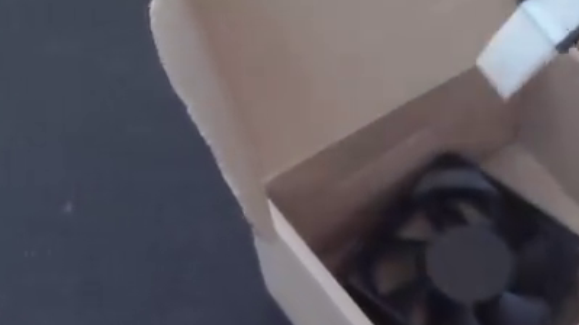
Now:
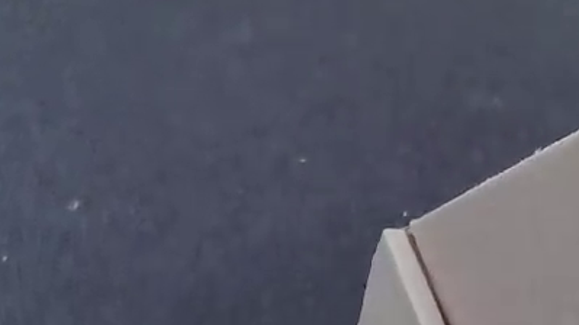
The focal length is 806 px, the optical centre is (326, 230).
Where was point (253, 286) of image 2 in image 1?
[200, 235]
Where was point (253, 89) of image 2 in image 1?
[178, 101]
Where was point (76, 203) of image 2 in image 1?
[69, 205]
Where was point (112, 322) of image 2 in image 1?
[107, 279]
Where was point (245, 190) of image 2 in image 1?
[184, 172]
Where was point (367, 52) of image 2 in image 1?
hidden
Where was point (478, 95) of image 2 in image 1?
hidden
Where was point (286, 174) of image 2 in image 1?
[211, 155]
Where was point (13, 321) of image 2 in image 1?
[38, 293]
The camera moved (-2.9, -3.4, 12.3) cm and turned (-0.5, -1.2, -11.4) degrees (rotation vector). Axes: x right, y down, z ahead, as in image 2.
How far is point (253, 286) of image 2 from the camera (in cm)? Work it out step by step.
Same point in image 1: (200, 235)
Lens distortion: small
With the camera's turn undone = (200, 235) rotated by (0.5, 1.2, 11.4) degrees = (219, 205)
Shift in y = 205 - 286 = -81 px
Pixels from centre = 205 - 230 = -25 px
Depth = (focal length × move down - pixels from centre × move ahead) / shift = (806 × (-3.4) - (-25) × 12.3) / (-81) = (-2740.4 - (-307.5)) / (-81) = -2432.9 / (-81) = 30.0 cm
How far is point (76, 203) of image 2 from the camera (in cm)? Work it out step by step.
Same point in image 1: (69, 205)
Lens distortion: too large to triangulate
Depth by eye ≈ 31.1 cm
